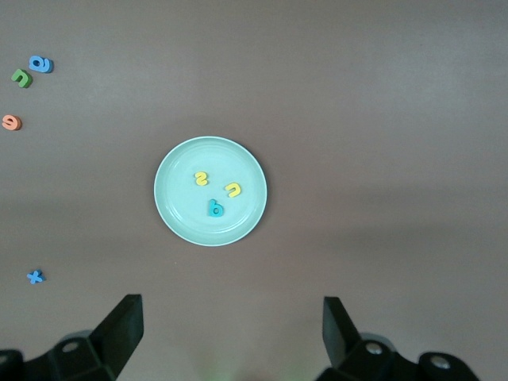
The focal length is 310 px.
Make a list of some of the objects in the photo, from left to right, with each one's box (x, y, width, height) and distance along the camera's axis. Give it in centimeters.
blue letter x: [27, 269, 18, 15]; 59.8 cm
turquoise plate: [154, 137, 113, 109]; 55.8 cm
yellow letter: [194, 171, 14, 15]; 54.8 cm
yellow letter: [225, 183, 16, 15]; 55.4 cm

